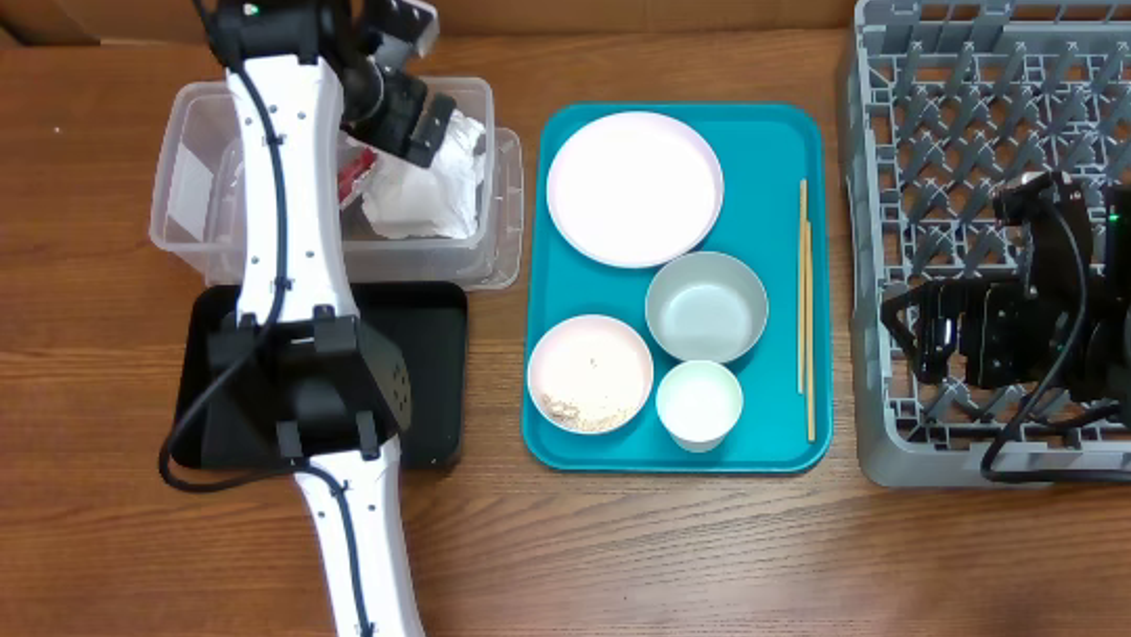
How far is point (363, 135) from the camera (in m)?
0.81
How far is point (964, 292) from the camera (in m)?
0.60
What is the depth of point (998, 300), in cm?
58.7
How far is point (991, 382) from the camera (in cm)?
60.0
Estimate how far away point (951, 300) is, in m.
0.60
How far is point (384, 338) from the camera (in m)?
0.64
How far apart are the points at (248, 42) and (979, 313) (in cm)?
49.7
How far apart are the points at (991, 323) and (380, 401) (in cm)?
39.2
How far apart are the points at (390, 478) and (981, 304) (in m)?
0.41
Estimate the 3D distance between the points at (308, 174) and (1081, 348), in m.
0.48
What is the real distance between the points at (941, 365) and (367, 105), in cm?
49.2
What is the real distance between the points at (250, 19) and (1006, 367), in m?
0.54
